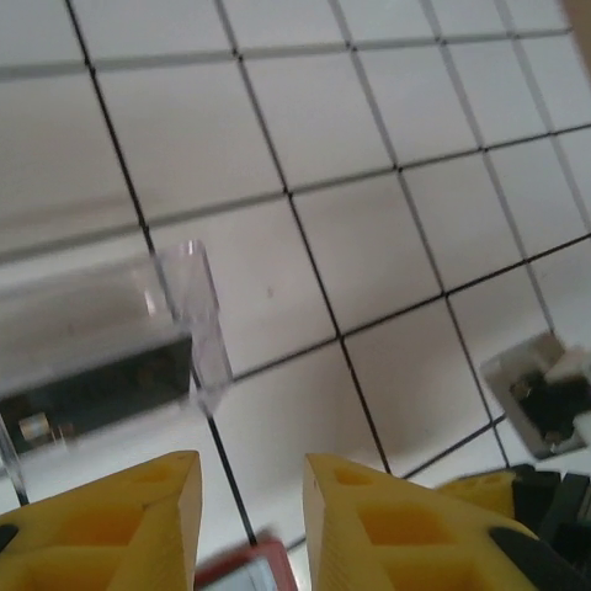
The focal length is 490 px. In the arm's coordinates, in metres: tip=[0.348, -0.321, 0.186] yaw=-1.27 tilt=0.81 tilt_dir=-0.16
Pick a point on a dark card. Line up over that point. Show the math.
Dark card: pixel (94, 388)
Where the gripper would land: (105, 440)
Gap right in the image ~ -0.013 m
Gap up in the image ~ 0.024 m
Image right, in the arm's axes = (cos(yaw), sin(yaw)) = (cos(-1.27), sin(-1.27)) = (0.296, -0.955)
Image up, in the arm's axes = (-sin(yaw), cos(yaw)) = (0.955, 0.296)
Move = gap right * image right + gap up * image up = -0.013 * (0.296, -0.955) + 0.024 * (0.955, 0.296) = (0.019, 0.020) m
Target = tip + move = (0.348, -0.321) + (0.019, 0.020) = (0.367, -0.301) m
Length of the move = sqrt(0.019**2 + 0.020**2) = 0.028 m
Lined up to begin with (within 0.02 m)? 0.028 >= 0.02, so no
